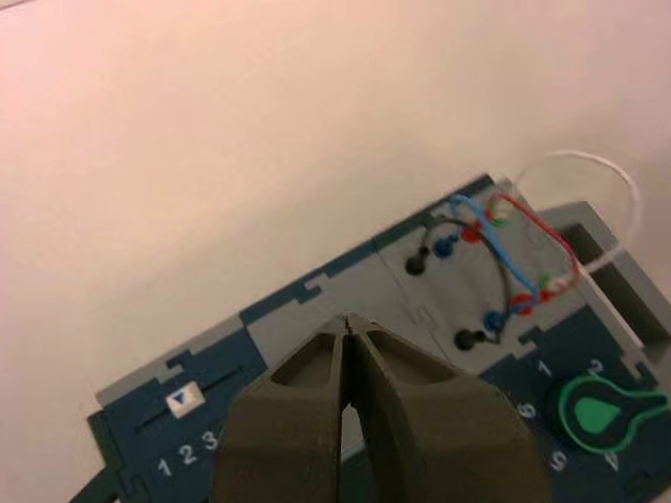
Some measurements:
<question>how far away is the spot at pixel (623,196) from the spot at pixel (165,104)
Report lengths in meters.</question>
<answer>0.429 m</answer>
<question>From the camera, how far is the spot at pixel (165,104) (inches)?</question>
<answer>16.8 in</answer>
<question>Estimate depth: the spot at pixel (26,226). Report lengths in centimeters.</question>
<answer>38.6 cm</answer>
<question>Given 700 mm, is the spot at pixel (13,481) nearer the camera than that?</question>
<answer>Yep</answer>
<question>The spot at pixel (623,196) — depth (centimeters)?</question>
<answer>41.4 cm</answer>
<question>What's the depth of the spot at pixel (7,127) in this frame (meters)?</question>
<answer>0.414 m</answer>
